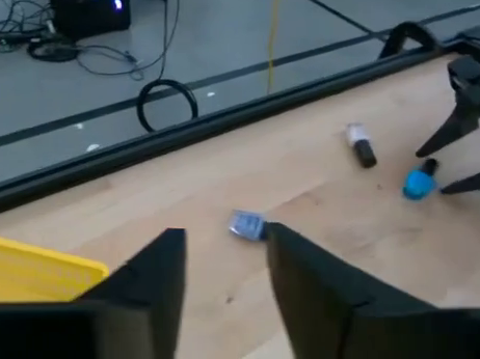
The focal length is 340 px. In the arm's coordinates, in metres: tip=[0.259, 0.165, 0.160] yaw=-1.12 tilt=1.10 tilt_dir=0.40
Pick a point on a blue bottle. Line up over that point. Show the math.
Blue bottle: pixel (419, 183)
Where the gripper would land: below the picture
Error right in the picture ≈ 0.235 m
Error up in the picture ≈ 0.169 m
Picture right, in the arm's axes = (cos(yaw), sin(yaw)) = (cos(-1.12), sin(-1.12)) = (0.436, -0.900)
Picture up, in the arm's axes = (-sin(yaw), cos(yaw)) = (0.900, 0.436)
Move = error right × picture right + error up × picture up = 0.235 × (0.436, -0.900) + 0.169 × (0.900, 0.436) = (0.255, -0.138) m
Target = tip + move = (0.259, 0.165) + (0.255, -0.138) = (0.514, 0.027) m
Length of the move = √(0.255² + (-0.138)²) = 0.290 m
Lined up already (within 0.02 m)? 0.290 ≥ 0.02, so no
